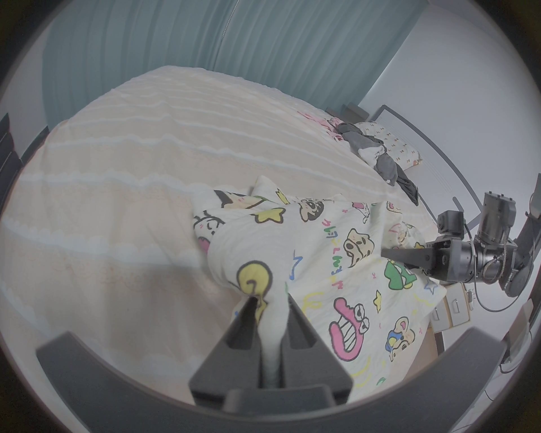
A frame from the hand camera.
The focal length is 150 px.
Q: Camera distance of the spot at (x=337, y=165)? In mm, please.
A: 339 mm
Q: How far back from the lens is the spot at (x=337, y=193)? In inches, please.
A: 9.9 in
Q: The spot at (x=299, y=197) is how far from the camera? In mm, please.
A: 196 mm
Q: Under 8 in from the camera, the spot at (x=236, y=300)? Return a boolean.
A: true
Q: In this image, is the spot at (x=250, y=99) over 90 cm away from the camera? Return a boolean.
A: false
